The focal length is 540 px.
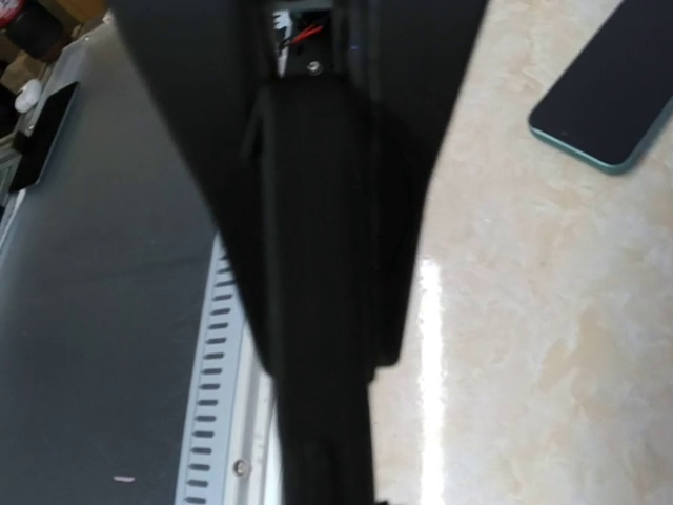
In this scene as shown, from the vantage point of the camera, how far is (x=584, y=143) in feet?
0.967

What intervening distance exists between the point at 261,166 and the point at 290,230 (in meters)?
0.013

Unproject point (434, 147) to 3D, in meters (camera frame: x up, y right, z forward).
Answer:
(0.014, 0.014, 0.070)

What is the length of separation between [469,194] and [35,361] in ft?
1.359

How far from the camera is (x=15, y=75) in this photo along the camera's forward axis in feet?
9.015

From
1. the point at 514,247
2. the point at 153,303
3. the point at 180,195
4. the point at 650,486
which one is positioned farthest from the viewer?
the point at 180,195

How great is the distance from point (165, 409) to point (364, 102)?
0.348 meters

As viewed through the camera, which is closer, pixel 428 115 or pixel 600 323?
pixel 428 115

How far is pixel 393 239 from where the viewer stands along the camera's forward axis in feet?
0.249

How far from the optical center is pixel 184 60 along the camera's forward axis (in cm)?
6.3

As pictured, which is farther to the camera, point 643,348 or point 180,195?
point 180,195

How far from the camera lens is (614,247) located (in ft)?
0.889

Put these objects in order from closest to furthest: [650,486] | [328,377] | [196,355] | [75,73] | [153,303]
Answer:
[328,377], [650,486], [196,355], [153,303], [75,73]

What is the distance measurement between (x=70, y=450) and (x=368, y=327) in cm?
41.8

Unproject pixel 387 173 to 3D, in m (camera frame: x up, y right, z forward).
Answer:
(0.011, 0.007, 0.071)

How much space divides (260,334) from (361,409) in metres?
0.026

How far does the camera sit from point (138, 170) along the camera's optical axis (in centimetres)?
50.9

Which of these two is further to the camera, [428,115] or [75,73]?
[75,73]

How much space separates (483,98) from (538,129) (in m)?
0.057

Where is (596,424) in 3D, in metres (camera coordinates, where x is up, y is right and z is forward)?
(-0.083, 0.129, 0.239)

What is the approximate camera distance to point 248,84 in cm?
6.5

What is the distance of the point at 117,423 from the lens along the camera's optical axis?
0.381 meters

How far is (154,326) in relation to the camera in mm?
405
